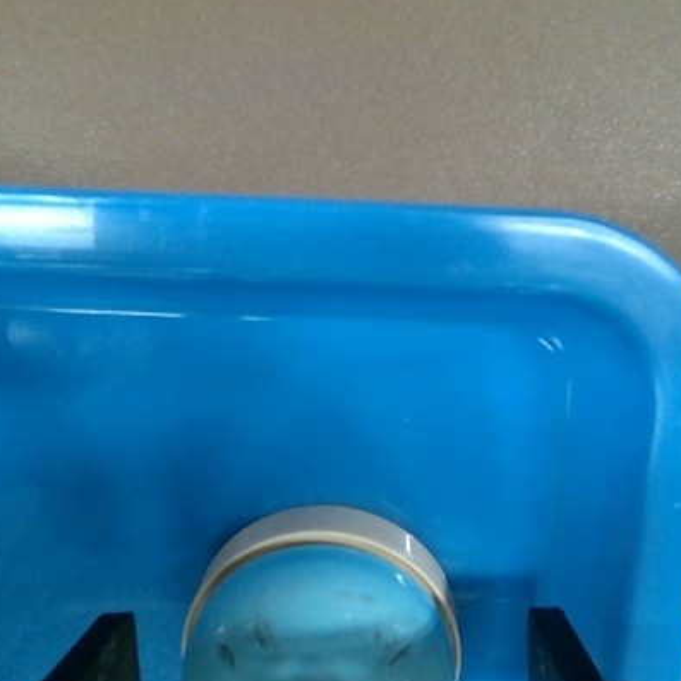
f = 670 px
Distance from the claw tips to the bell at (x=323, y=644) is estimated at 4 cm.
